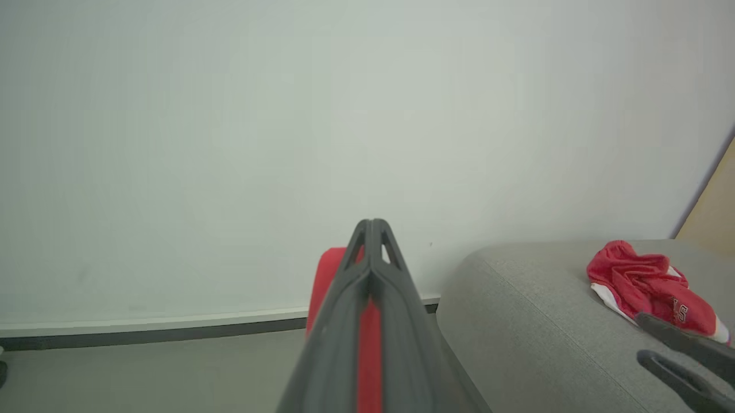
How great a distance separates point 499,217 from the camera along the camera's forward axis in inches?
31.63

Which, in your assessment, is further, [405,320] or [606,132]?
[606,132]

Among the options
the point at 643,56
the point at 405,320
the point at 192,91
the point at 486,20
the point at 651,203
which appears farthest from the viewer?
the point at 651,203

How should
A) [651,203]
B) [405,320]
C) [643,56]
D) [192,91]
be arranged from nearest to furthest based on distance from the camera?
[405,320], [192,91], [643,56], [651,203]

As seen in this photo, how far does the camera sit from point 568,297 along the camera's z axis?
0.491m

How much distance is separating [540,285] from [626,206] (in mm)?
771

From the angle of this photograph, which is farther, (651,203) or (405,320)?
(651,203)

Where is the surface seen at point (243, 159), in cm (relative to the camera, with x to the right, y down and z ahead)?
(-24.3, -11.7, 53.4)

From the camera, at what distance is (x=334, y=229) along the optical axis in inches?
26.12

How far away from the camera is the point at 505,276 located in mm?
562

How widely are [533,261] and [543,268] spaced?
0.077ft

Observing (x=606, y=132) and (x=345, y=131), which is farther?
(x=606, y=132)

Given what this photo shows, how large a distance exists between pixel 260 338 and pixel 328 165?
0.470m

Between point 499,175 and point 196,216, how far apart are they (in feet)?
2.401

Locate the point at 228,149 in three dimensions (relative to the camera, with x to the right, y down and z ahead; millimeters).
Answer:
(-266, -132, 519)

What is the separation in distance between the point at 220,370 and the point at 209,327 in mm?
111

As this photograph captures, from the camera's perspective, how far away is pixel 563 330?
447mm

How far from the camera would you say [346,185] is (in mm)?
624

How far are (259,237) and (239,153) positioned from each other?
0.190 meters

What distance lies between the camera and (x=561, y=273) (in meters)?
0.552

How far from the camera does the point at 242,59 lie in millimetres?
459

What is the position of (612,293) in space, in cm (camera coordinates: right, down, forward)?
(43.2, 13.1, 47.5)

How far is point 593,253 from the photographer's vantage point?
653 millimetres
